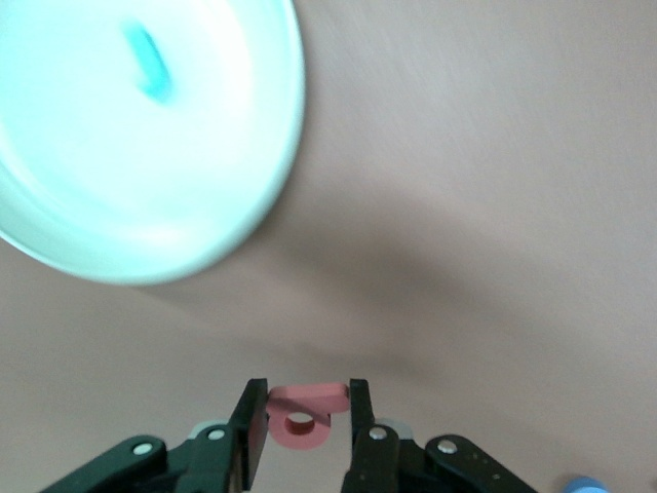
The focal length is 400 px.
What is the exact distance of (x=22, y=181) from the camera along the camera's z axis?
20.9cm

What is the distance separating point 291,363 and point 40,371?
16.6 cm

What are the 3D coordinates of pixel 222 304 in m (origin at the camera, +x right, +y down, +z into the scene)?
(-0.063, 0.031, 0.228)

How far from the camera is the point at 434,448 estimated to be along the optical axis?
108 millimetres

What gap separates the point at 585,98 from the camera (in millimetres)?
182

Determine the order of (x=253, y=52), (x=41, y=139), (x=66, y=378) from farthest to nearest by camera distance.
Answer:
(x=66, y=378) → (x=41, y=139) → (x=253, y=52)

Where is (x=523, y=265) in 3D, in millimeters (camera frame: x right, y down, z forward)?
(99, 7, 204)

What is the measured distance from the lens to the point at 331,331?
22.5cm

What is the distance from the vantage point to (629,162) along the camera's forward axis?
0.186 m

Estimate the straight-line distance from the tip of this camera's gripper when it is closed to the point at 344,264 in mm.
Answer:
76

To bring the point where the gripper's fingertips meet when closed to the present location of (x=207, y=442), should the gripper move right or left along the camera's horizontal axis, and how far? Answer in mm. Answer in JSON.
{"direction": "left", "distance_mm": 25}

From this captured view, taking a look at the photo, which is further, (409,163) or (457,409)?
(457,409)

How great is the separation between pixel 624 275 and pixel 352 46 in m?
0.176

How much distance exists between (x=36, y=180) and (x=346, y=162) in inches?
6.51

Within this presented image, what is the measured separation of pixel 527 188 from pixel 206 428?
0.175 m

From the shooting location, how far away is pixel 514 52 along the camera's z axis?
180mm

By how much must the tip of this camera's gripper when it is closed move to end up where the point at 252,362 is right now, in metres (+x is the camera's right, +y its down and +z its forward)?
(-0.037, 0.004, 0.071)

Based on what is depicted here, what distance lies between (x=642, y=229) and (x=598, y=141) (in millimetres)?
49

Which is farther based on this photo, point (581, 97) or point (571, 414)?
point (571, 414)

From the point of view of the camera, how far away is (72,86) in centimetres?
19.9

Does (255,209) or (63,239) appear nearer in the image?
(255,209)

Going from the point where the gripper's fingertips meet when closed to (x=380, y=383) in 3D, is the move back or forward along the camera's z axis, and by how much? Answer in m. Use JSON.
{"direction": "forward", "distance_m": 0.065}

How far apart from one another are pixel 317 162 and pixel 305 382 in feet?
0.417

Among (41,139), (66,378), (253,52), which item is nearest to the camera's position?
(253,52)

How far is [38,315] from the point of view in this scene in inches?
9.62

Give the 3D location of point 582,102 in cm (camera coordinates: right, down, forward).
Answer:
(11.6, -6.9, 18.2)

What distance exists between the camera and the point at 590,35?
0.175 meters
